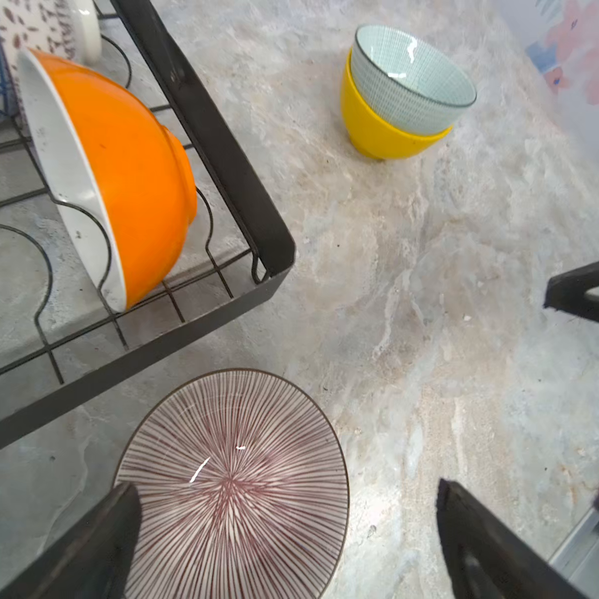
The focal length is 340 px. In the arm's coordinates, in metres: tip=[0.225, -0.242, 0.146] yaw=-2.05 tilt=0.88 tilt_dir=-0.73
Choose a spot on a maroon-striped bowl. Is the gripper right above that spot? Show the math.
Maroon-striped bowl: pixel (233, 482)
Where the gripper would land: (235, 470)
Error right in the picture ≈ 0.000 m
Error up in the picture ≈ -0.006 m
Picture right, in the arm's axes = (cos(yaw), sin(yaw)) = (cos(-2.05), sin(-2.05)) = (-0.461, -0.887)
Picture up, in the arm's axes = (-sin(yaw), cos(yaw)) = (0.887, -0.461)
Move = error right × picture right + error up × picture up = 0.000 × (-0.461, -0.887) + (-0.006) × (0.887, -0.461) = (-0.005, 0.003) m
New position = tip + move = (0.225, -0.242) + (-0.005, 0.003) = (0.220, -0.239) m
Length of the move = √((-0.005)² + 0.003²) = 0.006 m
Lined up (within 0.02 m)? 0.006 < 0.02, so yes
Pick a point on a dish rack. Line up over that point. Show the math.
Dish rack: pixel (227, 156)
Where the gripper would land: (235, 470)
Error right in the picture ≈ -0.021 m
Error up in the picture ≈ 0.177 m
Picture right, in the arm's axes = (cos(yaw), sin(yaw)) = (cos(-2.05), sin(-2.05)) = (-0.461, -0.887)
Picture up, in the arm's axes = (-sin(yaw), cos(yaw)) = (0.887, -0.461)
Move = error right × picture right + error up × picture up = -0.021 × (-0.461, -0.887) + 0.177 × (0.887, -0.461) = (0.167, -0.063) m
New position = tip + move = (0.225, -0.242) + (0.167, -0.063) = (0.392, -0.305) m
Length of the move = √(0.167² + (-0.063)²) = 0.178 m
Lined up already (within 0.02 m)? 0.178 ≥ 0.02, so no
